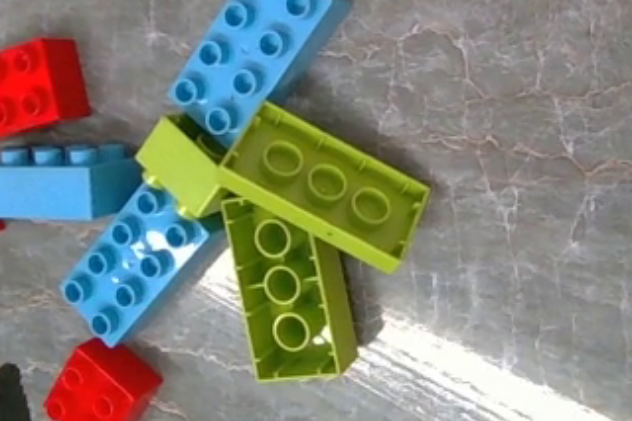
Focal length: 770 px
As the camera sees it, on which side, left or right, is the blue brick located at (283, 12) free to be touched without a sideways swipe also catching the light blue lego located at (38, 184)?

Right.

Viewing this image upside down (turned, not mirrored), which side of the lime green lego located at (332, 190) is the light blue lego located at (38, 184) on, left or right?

Right.

